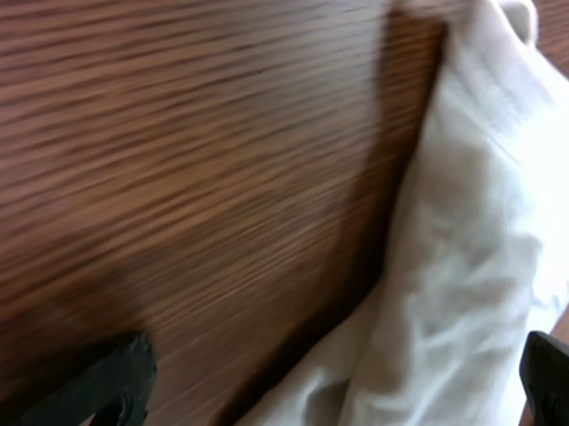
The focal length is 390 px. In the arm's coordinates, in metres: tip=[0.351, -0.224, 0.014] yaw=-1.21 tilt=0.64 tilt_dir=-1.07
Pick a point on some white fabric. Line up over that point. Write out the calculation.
White fabric: at (516, 191)
Spot straight below the gripper: (277, 295)
Error right in the picture: about 0.096 m
Error up in the picture: about 0.020 m
Picture right, in the arm's axes = (cos(yaw), sin(yaw)) = (cos(-1.21), sin(-1.21)) = (0.353, -0.936)
Picture up, in the arm's axes = (-sin(yaw), cos(yaw)) = (0.936, 0.353)
Move = error right * picture right + error up * picture up = 0.096 * (0.353, -0.936) + 0.020 * (0.936, 0.353) = (0.053, -0.083) m
Target = tip + move = (0.351, -0.224) + (0.053, -0.083) = (0.404, -0.307) m
Length of the move = sqrt(0.053^2 + (-0.083)^2) = 0.098 m
Lined up before moving (within 0.02 m)? 0.098 >= 0.02, so no
